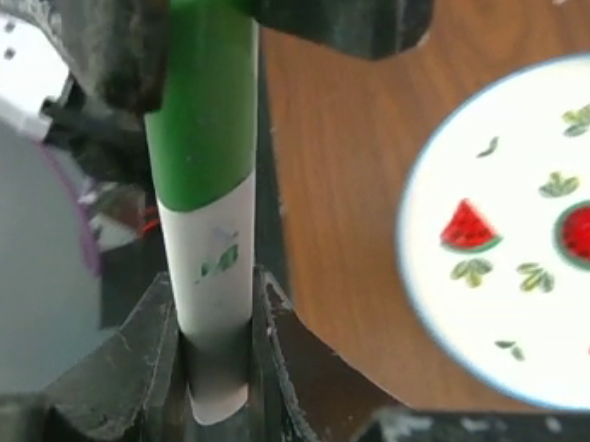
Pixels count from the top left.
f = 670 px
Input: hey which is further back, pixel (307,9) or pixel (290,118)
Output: Pixel (290,118) is farther.
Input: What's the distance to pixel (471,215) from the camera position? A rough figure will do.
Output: It's roughly 42 cm from the lens.
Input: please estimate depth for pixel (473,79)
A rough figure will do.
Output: Its depth is about 46 cm.
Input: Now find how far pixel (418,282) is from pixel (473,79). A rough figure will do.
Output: Estimated: 15 cm.
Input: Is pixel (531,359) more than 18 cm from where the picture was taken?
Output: yes
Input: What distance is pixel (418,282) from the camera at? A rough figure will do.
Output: About 41 cm from the camera.
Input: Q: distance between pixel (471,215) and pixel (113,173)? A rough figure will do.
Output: They're about 23 cm apart.
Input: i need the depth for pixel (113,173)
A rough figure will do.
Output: About 43 cm from the camera.
